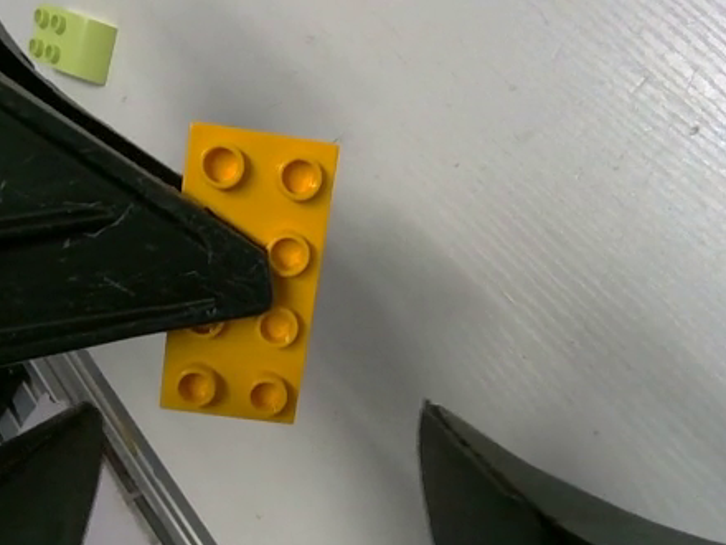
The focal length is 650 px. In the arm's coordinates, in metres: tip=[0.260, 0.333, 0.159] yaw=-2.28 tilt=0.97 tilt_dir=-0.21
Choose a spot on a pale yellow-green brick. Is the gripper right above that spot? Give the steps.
Pale yellow-green brick: at (75, 43)
Where the gripper would land: (260, 418)
Gap right in the image: about -0.218 m
Gap up in the image: about 0.167 m
Image right, in the arm's axes = (cos(yaw), sin(yaw)) = (cos(-2.28), sin(-2.28)) = (-0.651, -0.759)
Image up, in the arm's axes = (-sin(yaw), cos(yaw)) = (0.759, -0.651)
Move = gap right * image right + gap up * image up = -0.218 * (-0.651, -0.759) + 0.167 * (0.759, -0.651) = (0.269, 0.057) m
Target = tip + move = (0.260, 0.333) + (0.269, 0.057) = (0.529, 0.390) m
Distance to move = sqrt(0.269^2 + 0.057^2) = 0.275 m
Lined up (within 0.02 m)? 0.275 >= 0.02, so no
